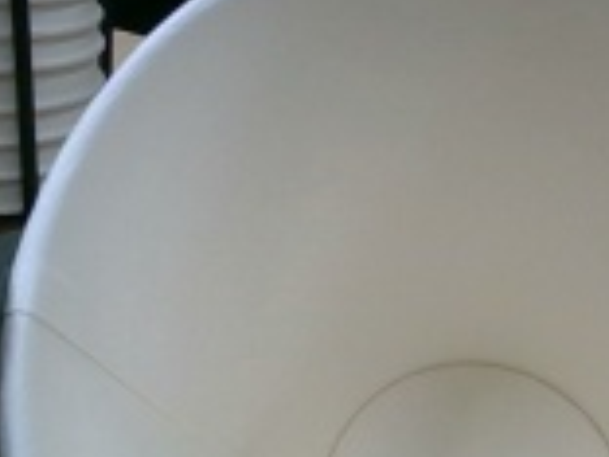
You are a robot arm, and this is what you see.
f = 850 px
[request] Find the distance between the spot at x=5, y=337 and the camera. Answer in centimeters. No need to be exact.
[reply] Depth: 8 centimeters.
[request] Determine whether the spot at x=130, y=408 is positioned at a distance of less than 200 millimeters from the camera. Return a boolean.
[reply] True
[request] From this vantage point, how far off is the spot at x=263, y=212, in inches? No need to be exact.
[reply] The camera is 4 inches from the spot at x=263, y=212.
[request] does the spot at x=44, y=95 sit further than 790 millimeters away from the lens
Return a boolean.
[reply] False
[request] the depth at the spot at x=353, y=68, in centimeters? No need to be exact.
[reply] Approximately 10 centimeters.
